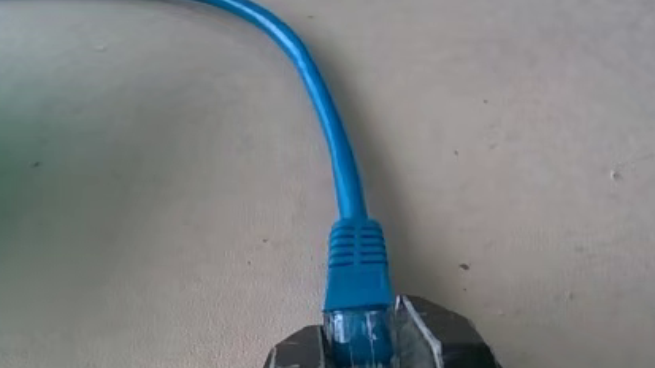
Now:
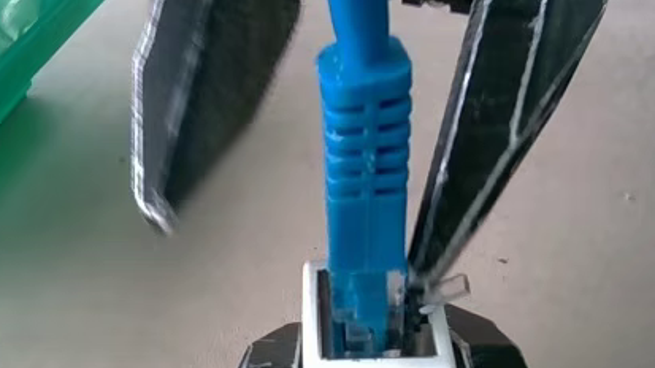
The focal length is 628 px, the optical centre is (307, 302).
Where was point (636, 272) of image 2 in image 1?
[621, 271]
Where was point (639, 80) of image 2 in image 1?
[631, 20]
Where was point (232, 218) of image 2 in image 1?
[159, 228]
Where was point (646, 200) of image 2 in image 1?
[635, 177]
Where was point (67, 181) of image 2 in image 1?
out of view
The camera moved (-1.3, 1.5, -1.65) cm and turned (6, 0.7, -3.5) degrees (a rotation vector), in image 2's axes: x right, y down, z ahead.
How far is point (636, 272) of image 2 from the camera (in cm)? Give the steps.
In image 1: (621, 271)
Lens distortion: small
Corrected for the turn = (621, 271) rotated by (-6, -0.7, 3.5) degrees = (611, 356)
Parallax in y = 356 - 272 = 84 px
Pixels from centre = 356 - 302 = 54 px
Depth = (focal length * move down - pixels from centre * move ahead) / parallax = (628 * 1.5 - 54 * (-1.65)) / 84 = (942 - (-89.1)) / 84 = 1031.1 / 84 = 12.3 cm
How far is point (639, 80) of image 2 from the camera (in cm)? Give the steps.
In image 1: (631, 20)
Lens distortion: small
Corrected for the turn = (631, 20) rotated by (-6, -0.7, 3.5) degrees = (623, 116)
Parallax in y = 116 - 80 = 36 px
Pixels from centre = 116 - 302 = -186 px
Depth = (focal length * move down - pixels from centre * move ahead) / parallax = (628 * 1.5 - (-186) * (-1.65)) / 36 = (942 - 306.9) / 36 = 635.1 / 36 = 17.6 cm
